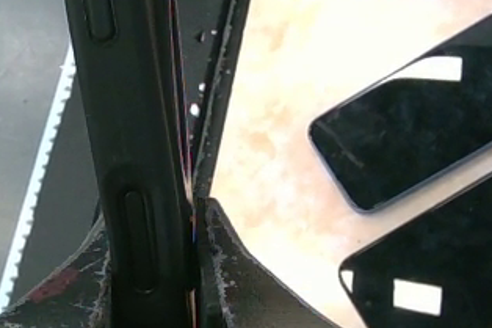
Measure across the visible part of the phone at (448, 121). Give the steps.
Actual size ≈ 7.0 cm
Endpoints: (413, 61), (468, 156)
Apparent size = sqrt((468 - 413)^2 + (156 - 61)^2) = 110 px
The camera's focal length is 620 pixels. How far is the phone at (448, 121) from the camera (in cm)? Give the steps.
Distance = focal length * actual size / apparent size = 620 * 7.0 / 110 = 39.5 cm
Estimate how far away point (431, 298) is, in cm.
34.0
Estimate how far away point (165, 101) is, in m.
0.092
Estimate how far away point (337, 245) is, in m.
0.377
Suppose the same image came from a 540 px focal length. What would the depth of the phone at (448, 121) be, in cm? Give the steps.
Distance = focal length * actual size / apparent size = 540 * 7.0 / 110 = 34.4 cm
